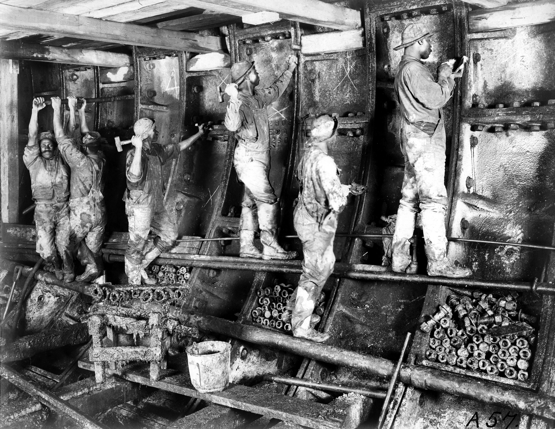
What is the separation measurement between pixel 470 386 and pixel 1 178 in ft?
20.9

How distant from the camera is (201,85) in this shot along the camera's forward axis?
7152 mm

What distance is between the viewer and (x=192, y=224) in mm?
6953

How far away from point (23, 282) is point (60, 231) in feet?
2.66

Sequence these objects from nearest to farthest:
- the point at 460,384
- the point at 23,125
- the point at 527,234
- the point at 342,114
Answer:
the point at 460,384 → the point at 527,234 → the point at 342,114 → the point at 23,125

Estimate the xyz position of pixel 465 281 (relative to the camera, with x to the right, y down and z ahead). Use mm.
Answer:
(1429, 505, 4535)

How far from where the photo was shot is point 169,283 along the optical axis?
565 cm

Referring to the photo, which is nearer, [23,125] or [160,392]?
[160,392]

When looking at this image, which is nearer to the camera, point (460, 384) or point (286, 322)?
point (460, 384)

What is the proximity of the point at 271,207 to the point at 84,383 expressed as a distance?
7.51 ft

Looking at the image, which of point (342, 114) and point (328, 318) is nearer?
point (328, 318)

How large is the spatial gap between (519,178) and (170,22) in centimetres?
377

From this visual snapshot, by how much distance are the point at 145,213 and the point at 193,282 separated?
944 millimetres

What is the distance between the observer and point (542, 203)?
4941 mm

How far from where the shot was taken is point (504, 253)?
4.98 m

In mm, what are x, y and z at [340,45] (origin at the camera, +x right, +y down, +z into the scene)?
(639, -1709, 6023)

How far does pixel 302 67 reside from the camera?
249 inches

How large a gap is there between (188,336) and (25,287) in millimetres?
2716

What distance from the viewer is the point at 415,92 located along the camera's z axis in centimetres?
468

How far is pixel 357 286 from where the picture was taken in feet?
17.4

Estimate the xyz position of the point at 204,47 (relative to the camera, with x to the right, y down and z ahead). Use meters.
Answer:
(-0.81, -1.87, 6.68)

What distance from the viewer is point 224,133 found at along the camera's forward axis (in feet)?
22.4

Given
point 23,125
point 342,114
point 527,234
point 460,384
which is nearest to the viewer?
point 460,384
